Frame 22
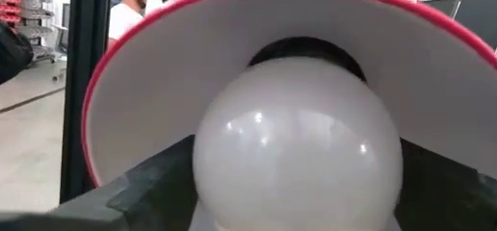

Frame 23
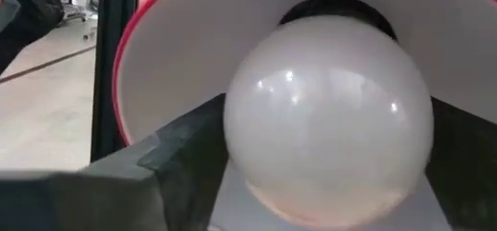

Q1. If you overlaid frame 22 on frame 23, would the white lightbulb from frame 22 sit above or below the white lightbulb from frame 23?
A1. below

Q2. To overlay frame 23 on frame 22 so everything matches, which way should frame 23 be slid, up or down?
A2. down

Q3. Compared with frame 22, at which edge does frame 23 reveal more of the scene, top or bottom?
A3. bottom

